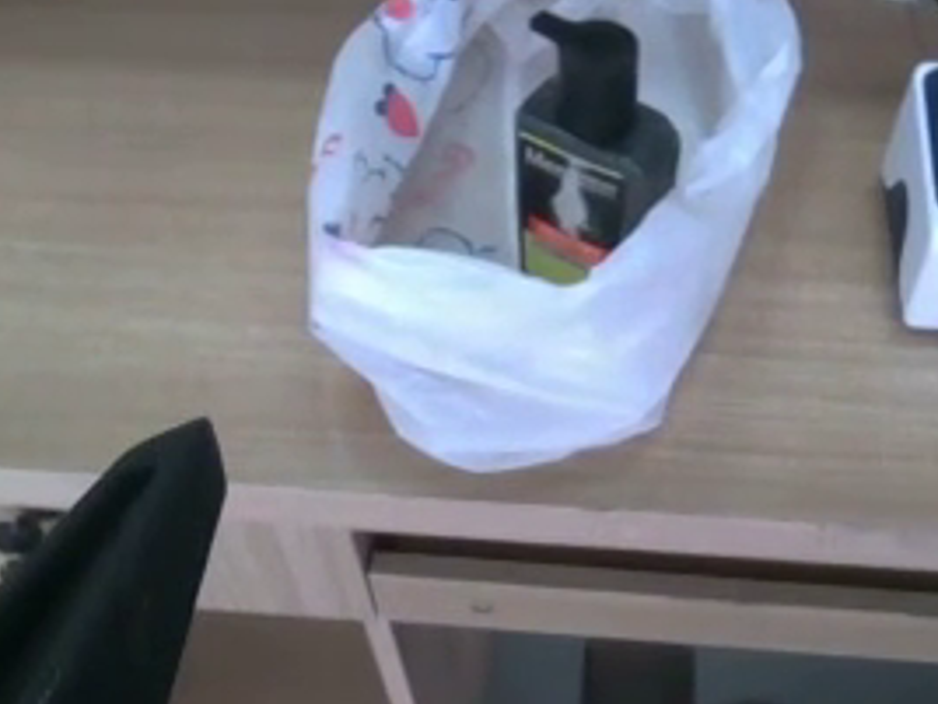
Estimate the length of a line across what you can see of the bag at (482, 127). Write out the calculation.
Actual span ≈ 19.9 cm
Endpoints: (333, 67), (745, 234)
Span in pixels = √((745 - 333)² + (234 - 67)²) = 445 px
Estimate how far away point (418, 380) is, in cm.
45.1
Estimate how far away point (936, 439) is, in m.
0.500
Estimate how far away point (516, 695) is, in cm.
119.9
